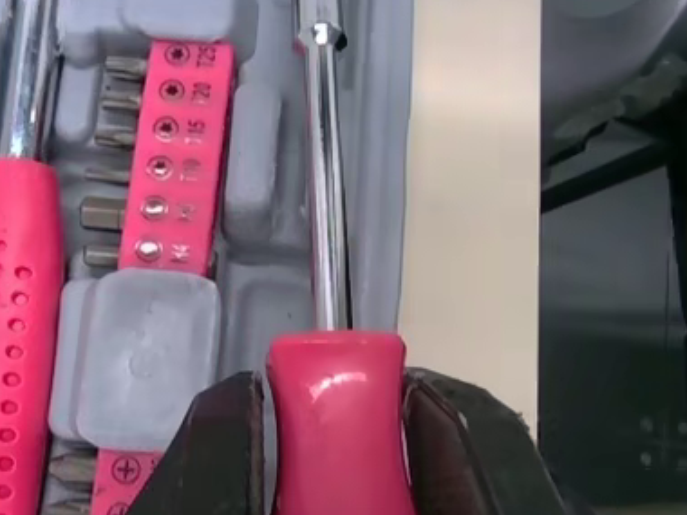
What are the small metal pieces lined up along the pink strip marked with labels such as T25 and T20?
Bits
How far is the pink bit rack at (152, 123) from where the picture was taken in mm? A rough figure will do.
133 mm.
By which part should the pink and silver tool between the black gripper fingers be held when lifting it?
Handle
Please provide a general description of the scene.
A black gripper is positioned around the pink handle of a tool with a shiny metal shaft, above a grey moulded case. To the left are a pink strip holding metal bits, a grey plastic piece and another pink handle covered with small dimples. A pale surface runs along the right side of the case, with dark objects beyond it.
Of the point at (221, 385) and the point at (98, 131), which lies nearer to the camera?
The point at (221, 385).
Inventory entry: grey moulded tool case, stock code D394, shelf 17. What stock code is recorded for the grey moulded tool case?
D394
